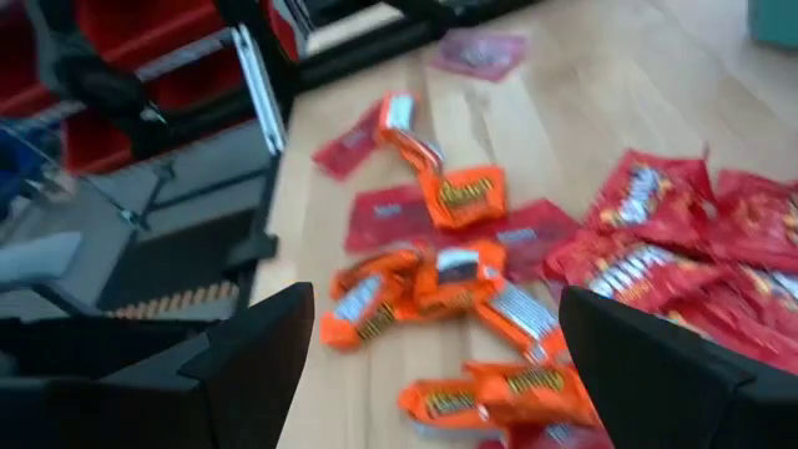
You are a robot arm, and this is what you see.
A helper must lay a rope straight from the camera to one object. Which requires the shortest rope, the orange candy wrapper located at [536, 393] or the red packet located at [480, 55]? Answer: The orange candy wrapper.
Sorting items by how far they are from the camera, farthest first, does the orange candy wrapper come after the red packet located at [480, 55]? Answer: Yes.
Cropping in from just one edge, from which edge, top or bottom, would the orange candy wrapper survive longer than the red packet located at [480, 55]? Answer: Top.
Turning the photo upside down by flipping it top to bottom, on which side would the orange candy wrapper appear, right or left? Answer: Right.
